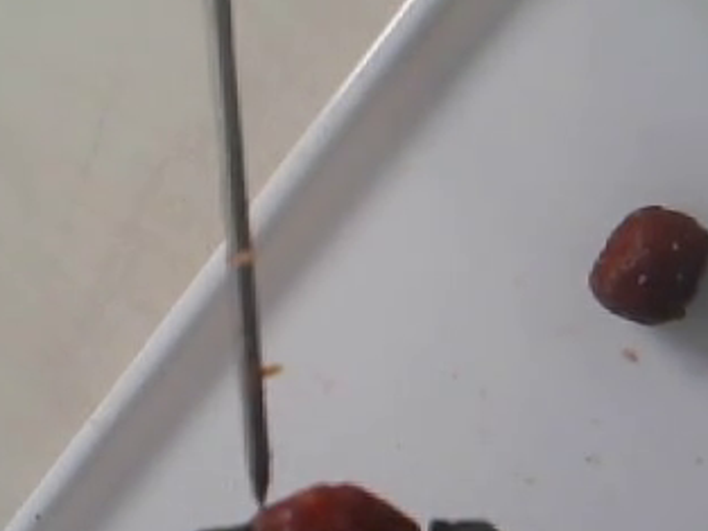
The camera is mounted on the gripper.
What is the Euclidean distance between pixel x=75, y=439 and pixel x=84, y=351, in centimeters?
The estimated distance from pixel x=84, y=351 to pixel x=75, y=439 is 2.4 centimetres.
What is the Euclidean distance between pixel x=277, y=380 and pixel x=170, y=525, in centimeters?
The estimated distance from pixel x=170, y=525 to pixel x=277, y=380 is 5.3 centimetres.
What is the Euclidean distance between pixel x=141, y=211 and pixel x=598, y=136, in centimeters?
The estimated distance from pixel x=598, y=136 to pixel x=141, y=211 is 12.0 centimetres.
